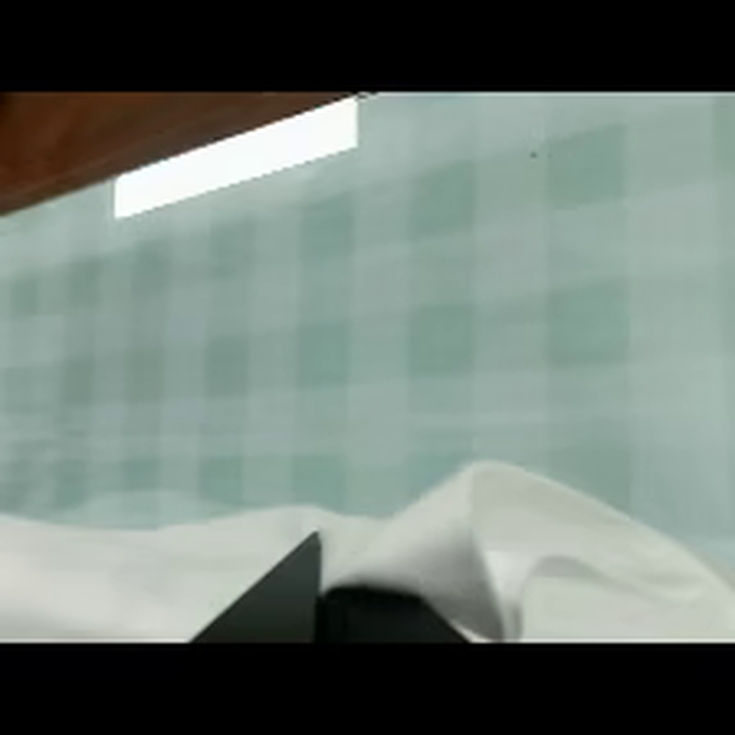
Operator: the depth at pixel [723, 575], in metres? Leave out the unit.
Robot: 0.325
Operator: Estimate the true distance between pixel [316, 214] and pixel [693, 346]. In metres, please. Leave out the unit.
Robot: 0.239
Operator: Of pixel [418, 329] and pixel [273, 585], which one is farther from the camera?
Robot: pixel [418, 329]
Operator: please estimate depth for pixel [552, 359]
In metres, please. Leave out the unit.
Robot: 0.380
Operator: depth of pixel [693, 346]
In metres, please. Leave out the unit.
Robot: 0.344
